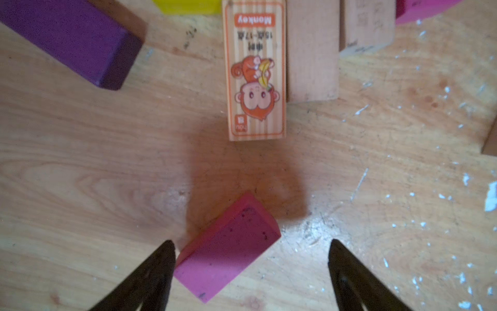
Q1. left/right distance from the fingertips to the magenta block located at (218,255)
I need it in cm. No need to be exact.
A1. 2 cm to the left.

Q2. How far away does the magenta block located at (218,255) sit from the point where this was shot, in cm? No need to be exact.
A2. Around 10 cm.

